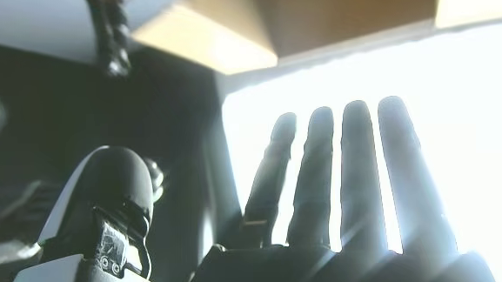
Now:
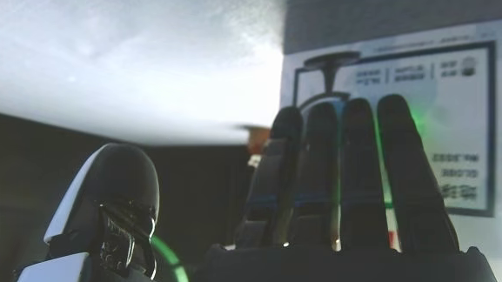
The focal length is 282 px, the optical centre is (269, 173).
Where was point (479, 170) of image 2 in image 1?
out of view
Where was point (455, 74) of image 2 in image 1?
out of view
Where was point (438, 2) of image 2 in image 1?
out of view
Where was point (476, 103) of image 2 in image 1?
out of view
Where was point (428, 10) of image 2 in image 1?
out of view
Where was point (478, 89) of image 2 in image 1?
out of view
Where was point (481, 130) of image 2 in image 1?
out of view
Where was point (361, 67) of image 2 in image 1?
out of view
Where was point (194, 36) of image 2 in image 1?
out of view
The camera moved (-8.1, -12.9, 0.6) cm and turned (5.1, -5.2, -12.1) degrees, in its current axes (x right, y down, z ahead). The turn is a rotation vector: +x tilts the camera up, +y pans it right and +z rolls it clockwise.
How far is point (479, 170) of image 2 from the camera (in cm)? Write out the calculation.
Match in image 1: out of view, so can't triangulate
Depth by eye: about 14.8 cm
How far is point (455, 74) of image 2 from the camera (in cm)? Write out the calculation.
Match in image 1: out of view, so can't triangulate
Depth by eye: about 15.8 cm
